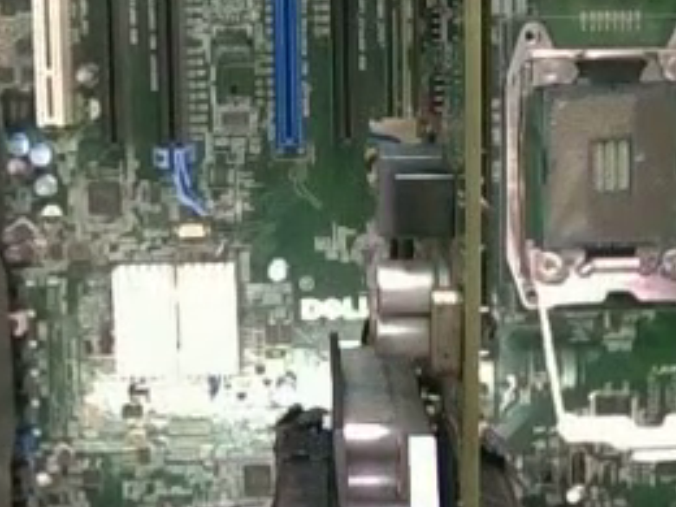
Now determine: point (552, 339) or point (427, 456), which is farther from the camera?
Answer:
Point (552, 339).
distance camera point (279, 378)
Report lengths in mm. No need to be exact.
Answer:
379 millimeters.
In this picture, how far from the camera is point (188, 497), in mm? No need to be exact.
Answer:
388 millimeters.
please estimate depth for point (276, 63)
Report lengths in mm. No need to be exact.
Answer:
348 millimeters.
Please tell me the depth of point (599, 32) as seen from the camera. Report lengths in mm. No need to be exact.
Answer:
358 millimeters.
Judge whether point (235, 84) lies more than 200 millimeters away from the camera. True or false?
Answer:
True.
